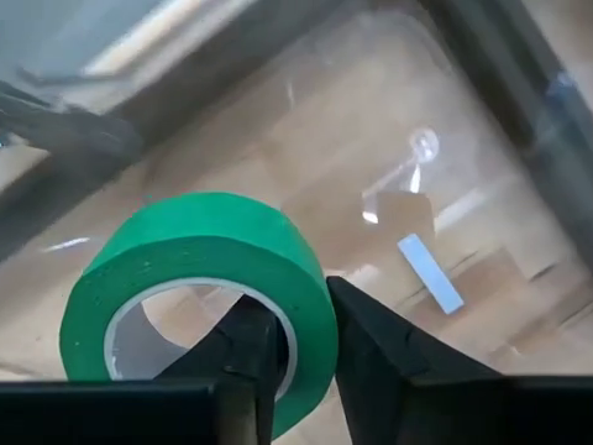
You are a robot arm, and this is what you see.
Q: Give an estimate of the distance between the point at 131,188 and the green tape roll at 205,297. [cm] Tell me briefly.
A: I get 6.0 cm.
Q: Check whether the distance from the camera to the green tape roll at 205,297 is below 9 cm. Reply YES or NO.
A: NO
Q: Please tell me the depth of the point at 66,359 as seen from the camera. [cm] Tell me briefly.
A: I'd estimate 8.4 cm.
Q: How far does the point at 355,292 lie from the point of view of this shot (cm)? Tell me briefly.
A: 9.5 cm, roughly.
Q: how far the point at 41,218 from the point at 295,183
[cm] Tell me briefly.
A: They're about 12.0 cm apart.
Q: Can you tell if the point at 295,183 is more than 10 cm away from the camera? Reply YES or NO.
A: YES
